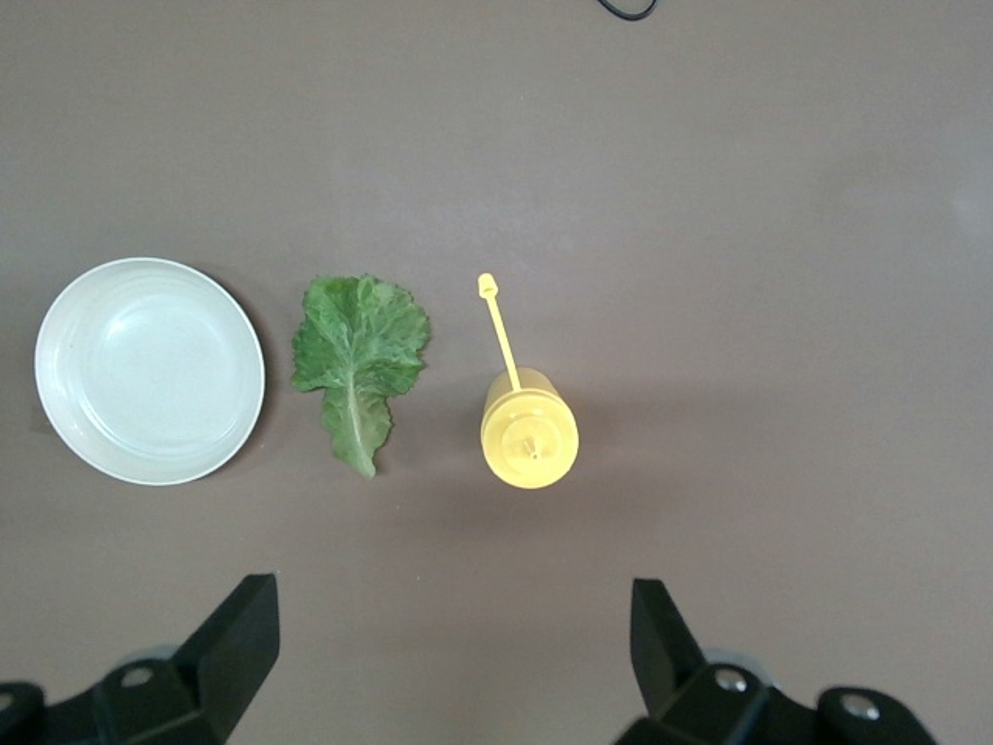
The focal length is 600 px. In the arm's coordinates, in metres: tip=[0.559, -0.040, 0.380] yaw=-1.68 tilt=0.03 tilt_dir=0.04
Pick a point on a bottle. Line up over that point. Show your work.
Bottle: pixel (528, 436)
Spot straight below the gripper: (481, 440)
Offset right in the image ≈ 0.029 m
Offset up in the image ≈ 0.004 m
Image right, in the arm's axes = (cos(yaw), sin(yaw)) = (cos(-1.68), sin(-1.68)) = (-0.109, -0.994)
Image up, in the arm's axes = (-sin(yaw), cos(yaw)) = (0.994, -0.109)
Move = offset right · image right + offset up · image up = 0.029 · (-0.109, -0.994) + 0.004 · (0.994, -0.109) = (0.001, -0.029) m
Target = tip + move = (0.559, -0.040) + (0.001, -0.029) = (0.560, -0.069) m
Distance to move = √(0.001² + (-0.029)²) = 0.029 m
Lined up to begin with (within 0.02 m)? 0.029 ≥ 0.02, so no
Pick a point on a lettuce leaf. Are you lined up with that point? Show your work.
Lettuce leaf: pixel (359, 362)
Spot straight below the gripper: (481, 440)
Offset right in the image ≈ -0.108 m
Offset up in the image ≈ 0.041 m
Image right, in the arm's axes = (cos(yaw), sin(yaw)) = (cos(-1.68), sin(-1.68)) = (-0.109, -0.994)
Image up, in the arm's axes = (-sin(yaw), cos(yaw)) = (0.994, -0.109)
Move = offset right · image right + offset up · image up = -0.108 · (-0.109, -0.994) + 0.041 · (0.994, -0.109) = (0.053, 0.103) m
Target = tip + move = (0.559, -0.040) + (0.053, 0.103) = (0.612, 0.063) m
Distance to move = √(0.053² + 0.103²) = 0.116 m
Lined up (within 0.02 m)? 0.116 ≥ 0.02, so no
